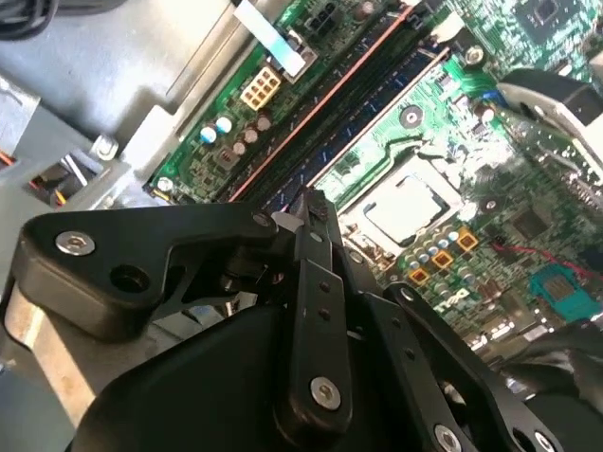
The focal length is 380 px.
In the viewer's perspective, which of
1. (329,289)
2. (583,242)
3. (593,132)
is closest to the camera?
(329,289)

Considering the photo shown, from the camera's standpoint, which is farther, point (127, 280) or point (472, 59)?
point (472, 59)

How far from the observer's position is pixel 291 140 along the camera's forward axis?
0.618 feet

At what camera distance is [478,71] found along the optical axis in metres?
0.18

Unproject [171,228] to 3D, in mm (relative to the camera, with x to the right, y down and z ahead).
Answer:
(-30, 1, 86)

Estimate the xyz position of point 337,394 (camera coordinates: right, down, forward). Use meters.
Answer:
(0.006, 0.029, 0.063)

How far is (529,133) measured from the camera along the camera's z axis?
0.16 metres

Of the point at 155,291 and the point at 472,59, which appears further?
the point at 472,59

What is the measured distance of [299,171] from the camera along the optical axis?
0.19 m

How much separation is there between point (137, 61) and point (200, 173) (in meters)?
0.07

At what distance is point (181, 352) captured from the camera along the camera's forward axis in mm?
65

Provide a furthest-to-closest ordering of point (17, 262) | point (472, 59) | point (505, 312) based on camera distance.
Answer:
point (505, 312), point (472, 59), point (17, 262)

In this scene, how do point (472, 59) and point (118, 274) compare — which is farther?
point (472, 59)

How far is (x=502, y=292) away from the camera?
25.7 cm

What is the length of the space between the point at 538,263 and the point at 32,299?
0.893 ft

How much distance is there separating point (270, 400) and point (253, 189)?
0.500 ft

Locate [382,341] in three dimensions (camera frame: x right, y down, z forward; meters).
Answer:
(0.018, 0.026, 0.083)

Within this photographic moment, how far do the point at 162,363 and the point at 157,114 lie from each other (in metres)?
0.17

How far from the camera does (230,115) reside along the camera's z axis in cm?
19.1

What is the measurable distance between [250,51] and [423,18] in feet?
0.27

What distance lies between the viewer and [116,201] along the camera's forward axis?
0.733 feet

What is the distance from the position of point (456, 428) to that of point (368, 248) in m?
0.17

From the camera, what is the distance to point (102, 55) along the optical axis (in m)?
0.19
